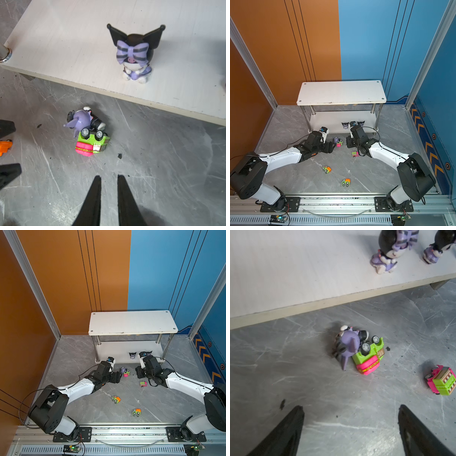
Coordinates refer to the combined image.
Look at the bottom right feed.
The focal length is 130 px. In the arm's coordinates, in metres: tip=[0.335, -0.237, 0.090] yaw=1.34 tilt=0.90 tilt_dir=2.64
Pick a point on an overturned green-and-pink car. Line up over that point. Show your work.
Overturned green-and-pink car: at (369, 356)
Where the gripper would land: (330, 406)
Error right in the picture ≈ 0.046 m
Error up in the picture ≈ 0.058 m
Picture right, in the arm's axes = (cos(yaw), sin(yaw)) = (cos(1.34), sin(1.34)) = (0.229, 0.973)
Picture up, in the arm's axes = (-sin(yaw), cos(yaw)) = (-0.973, 0.229)
Move = error right × picture right + error up × picture up = 0.046 × (0.229, 0.973) + 0.058 × (-0.973, 0.229) = (-0.046, 0.058) m
New position = tip + move = (0.335, -0.237) + (-0.046, 0.058) = (0.289, -0.179) m
Length of the move = √((-0.046)² + 0.058²) = 0.074 m
Lined up before moving (within 0.02 m)? 0.074 ≥ 0.02, so no
